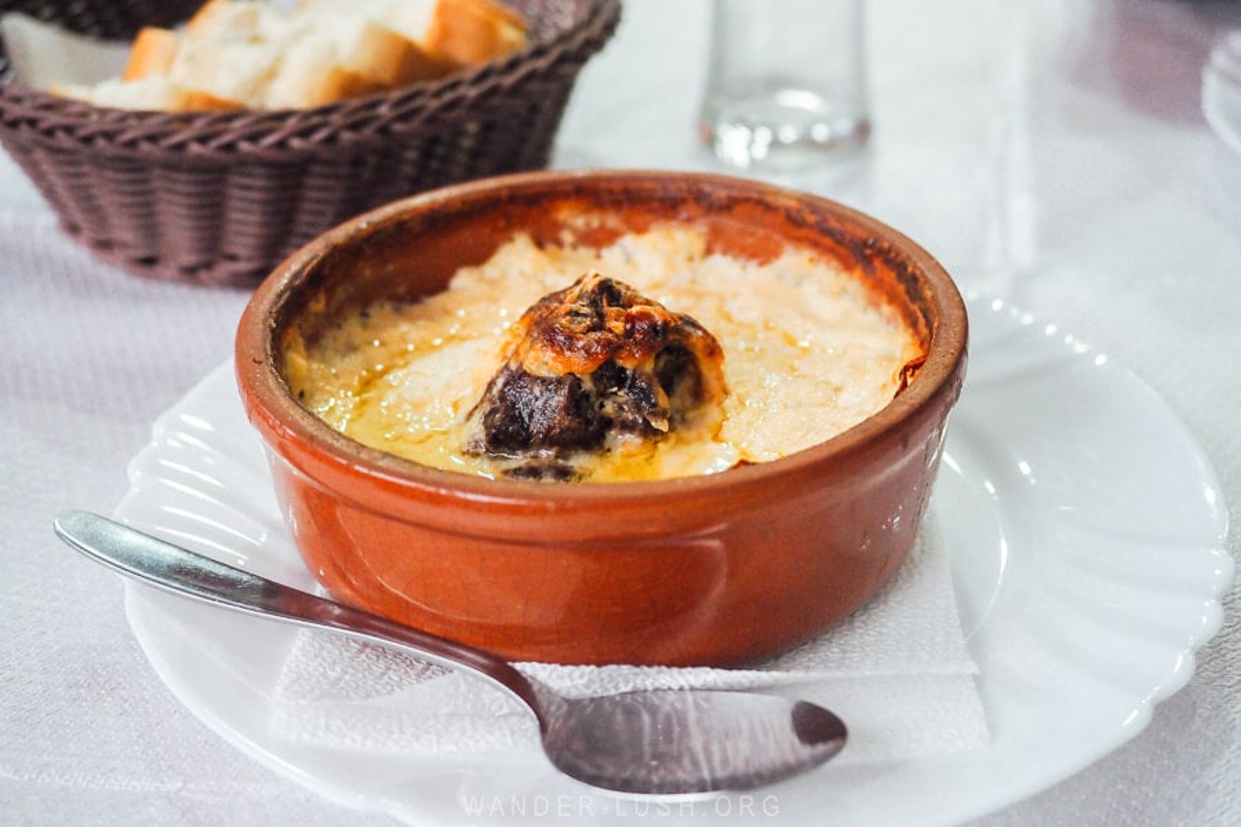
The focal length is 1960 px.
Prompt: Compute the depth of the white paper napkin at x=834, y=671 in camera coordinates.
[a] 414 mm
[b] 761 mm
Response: [a] 414 mm

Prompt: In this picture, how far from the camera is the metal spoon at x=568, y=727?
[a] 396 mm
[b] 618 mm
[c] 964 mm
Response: [a] 396 mm

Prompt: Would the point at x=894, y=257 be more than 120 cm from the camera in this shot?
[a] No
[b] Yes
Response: [a] No

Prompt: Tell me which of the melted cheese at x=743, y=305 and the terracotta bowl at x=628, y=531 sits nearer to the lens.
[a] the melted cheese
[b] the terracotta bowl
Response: [b] the terracotta bowl

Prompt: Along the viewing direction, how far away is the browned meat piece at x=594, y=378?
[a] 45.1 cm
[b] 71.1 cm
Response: [a] 45.1 cm

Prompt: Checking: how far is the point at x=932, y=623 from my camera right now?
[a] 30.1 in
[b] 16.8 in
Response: [b] 16.8 in

